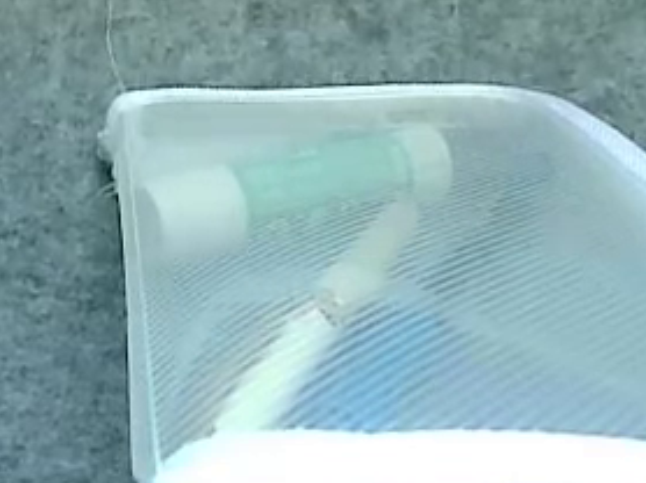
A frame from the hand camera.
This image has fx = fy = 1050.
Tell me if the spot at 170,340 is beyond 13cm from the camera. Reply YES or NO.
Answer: YES
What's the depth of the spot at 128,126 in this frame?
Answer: about 30.1cm
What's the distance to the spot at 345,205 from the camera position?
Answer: about 28.8cm
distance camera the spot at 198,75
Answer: about 31.1cm
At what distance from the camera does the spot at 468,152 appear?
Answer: about 30.2cm
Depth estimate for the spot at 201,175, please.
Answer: about 29.8cm
